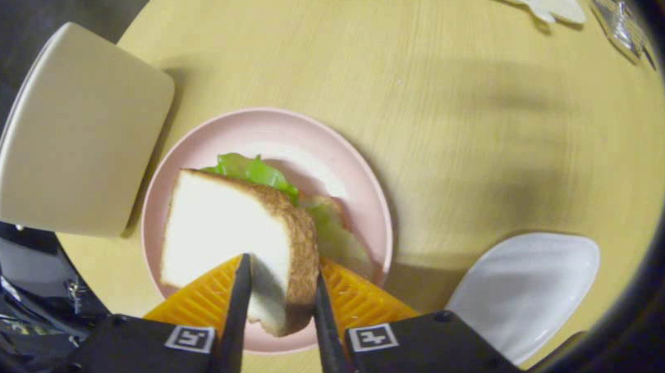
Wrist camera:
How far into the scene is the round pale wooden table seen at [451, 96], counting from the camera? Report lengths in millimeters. 176 millimeters
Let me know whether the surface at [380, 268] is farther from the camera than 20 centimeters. no
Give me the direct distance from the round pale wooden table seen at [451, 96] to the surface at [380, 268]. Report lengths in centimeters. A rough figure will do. 14 centimeters
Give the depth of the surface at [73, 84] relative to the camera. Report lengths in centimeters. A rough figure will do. 13 centimeters
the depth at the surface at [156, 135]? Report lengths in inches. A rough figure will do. 10 inches
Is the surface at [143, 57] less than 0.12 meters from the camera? no
